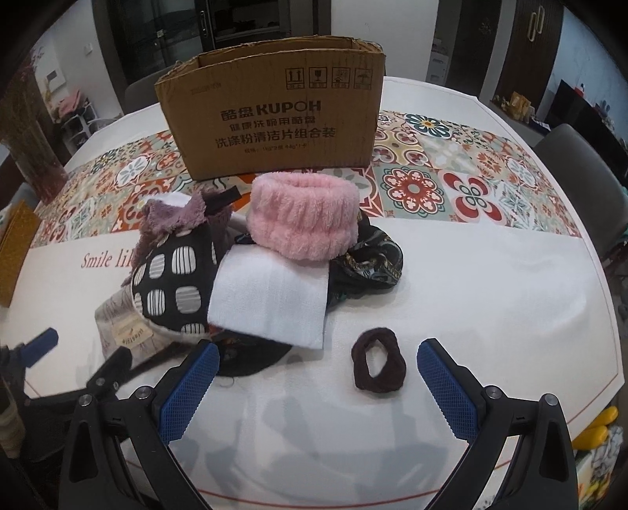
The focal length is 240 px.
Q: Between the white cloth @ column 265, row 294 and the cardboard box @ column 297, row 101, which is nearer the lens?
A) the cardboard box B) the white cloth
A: B
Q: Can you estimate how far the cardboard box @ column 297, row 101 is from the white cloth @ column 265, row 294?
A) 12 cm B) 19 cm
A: B
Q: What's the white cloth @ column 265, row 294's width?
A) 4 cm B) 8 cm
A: B
